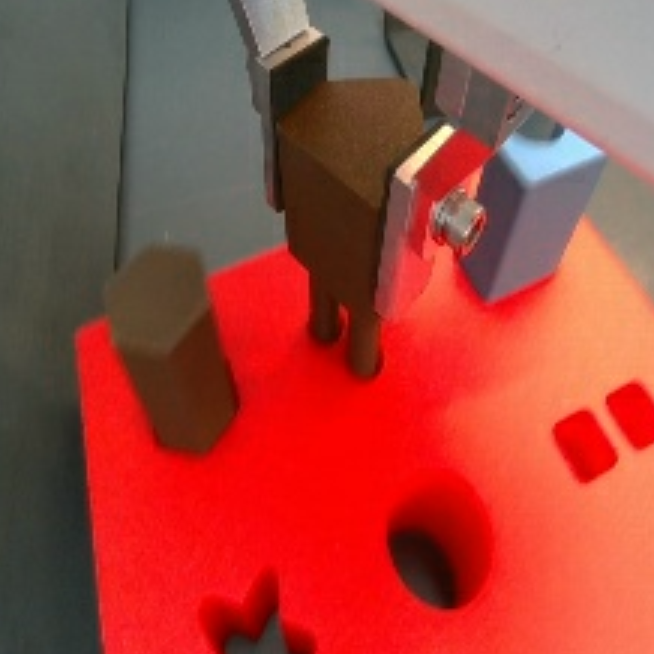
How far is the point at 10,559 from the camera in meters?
0.168

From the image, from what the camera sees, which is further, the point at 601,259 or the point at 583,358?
the point at 601,259

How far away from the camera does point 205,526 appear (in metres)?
0.159

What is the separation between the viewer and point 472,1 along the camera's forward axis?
0.228ft

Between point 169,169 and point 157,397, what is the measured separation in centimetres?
19.7

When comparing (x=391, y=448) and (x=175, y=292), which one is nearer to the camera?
(x=175, y=292)

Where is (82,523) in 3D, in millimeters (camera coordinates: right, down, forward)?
(-104, 63, 194)

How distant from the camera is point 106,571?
5.95 inches

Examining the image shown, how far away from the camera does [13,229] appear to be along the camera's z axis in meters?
0.223

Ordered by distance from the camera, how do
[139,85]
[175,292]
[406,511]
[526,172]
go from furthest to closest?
[139,85] → [406,511] → [526,172] → [175,292]

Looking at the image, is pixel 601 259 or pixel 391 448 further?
pixel 601 259

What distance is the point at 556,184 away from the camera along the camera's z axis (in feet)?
0.554

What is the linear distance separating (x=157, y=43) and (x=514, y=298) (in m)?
0.326

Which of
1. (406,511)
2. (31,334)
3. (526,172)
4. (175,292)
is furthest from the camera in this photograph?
(31,334)

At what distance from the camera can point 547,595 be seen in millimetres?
150

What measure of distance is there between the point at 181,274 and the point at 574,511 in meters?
0.144

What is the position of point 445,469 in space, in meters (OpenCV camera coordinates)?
(0.042, 0.038, 0.169)

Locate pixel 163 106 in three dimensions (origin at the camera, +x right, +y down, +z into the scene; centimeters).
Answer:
(-12.1, -12.2, 34.2)

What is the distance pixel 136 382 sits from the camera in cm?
14.4

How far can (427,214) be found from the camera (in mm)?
111

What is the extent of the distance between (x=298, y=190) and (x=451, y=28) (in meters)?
0.071

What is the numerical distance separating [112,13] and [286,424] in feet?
1.096

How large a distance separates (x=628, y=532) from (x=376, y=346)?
0.317 ft
